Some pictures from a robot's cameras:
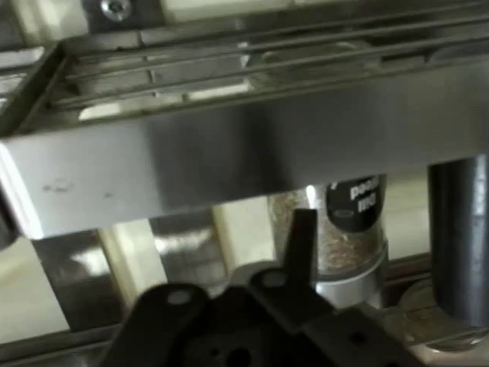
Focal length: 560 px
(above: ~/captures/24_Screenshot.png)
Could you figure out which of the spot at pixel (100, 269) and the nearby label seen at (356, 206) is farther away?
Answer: the spot at pixel (100, 269)
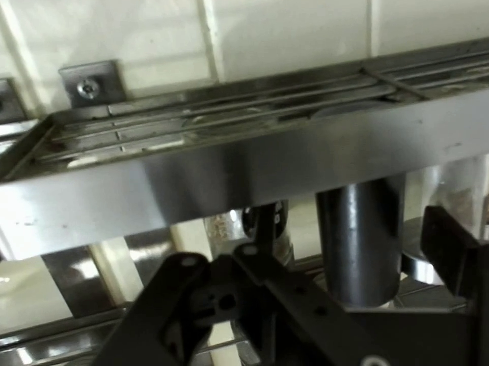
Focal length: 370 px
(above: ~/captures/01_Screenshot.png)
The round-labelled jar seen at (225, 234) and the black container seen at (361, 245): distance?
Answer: 61mm
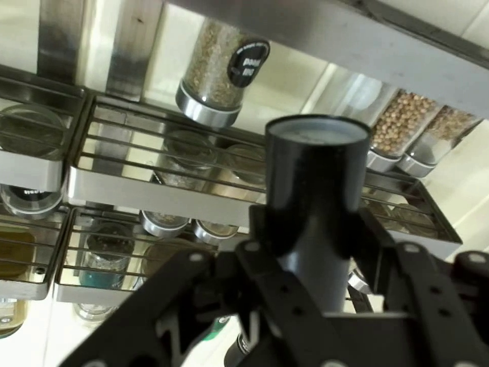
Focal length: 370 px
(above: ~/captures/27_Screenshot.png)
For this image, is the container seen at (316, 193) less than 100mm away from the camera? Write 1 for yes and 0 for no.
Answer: 0
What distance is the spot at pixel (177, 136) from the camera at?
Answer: 285mm
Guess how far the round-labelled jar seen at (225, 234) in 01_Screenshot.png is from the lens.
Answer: 173mm
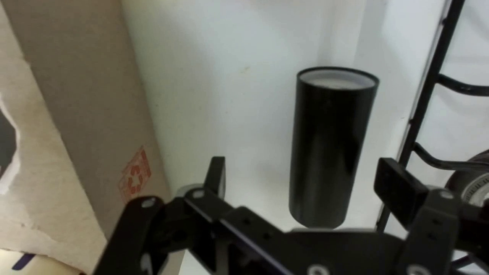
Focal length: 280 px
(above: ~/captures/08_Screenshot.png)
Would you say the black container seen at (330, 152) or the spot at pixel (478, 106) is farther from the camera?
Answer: the spot at pixel (478, 106)
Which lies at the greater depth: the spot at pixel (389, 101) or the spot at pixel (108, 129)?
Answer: the spot at pixel (389, 101)
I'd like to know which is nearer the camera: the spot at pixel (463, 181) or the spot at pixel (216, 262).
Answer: the spot at pixel (216, 262)
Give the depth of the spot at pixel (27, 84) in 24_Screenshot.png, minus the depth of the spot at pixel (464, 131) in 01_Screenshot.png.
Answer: 35mm
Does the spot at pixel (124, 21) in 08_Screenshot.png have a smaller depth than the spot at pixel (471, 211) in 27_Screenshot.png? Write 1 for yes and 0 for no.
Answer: 1
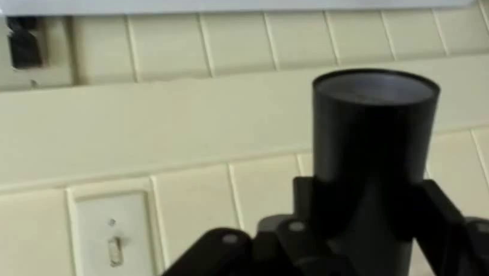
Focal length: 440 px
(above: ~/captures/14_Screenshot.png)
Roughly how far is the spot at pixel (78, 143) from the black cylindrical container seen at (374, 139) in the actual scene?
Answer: 366mm
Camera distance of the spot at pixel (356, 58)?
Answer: 526mm
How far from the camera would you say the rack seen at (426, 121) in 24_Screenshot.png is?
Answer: 128mm
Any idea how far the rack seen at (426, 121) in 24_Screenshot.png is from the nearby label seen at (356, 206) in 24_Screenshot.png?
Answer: 58mm
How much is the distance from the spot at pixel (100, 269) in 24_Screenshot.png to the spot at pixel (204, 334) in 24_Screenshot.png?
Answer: 139mm
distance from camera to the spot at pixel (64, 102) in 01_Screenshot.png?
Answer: 181mm
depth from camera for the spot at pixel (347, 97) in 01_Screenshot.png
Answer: 165mm
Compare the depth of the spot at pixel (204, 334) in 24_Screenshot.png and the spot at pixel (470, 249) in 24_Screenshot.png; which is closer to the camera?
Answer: the spot at pixel (204, 334) in 24_Screenshot.png
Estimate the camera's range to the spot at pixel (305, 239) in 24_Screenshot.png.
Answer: 139mm
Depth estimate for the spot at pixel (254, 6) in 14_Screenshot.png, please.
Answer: 498mm
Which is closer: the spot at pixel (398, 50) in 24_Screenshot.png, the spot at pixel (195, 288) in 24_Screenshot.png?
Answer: the spot at pixel (195, 288) in 24_Screenshot.png
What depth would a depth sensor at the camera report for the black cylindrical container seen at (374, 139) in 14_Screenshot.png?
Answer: 130mm
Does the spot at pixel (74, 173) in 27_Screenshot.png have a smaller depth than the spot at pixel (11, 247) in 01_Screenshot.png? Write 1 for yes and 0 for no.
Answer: 0
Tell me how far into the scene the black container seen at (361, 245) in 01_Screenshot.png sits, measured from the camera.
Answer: 153mm
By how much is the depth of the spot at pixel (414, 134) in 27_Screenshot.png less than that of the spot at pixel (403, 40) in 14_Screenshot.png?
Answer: 274mm
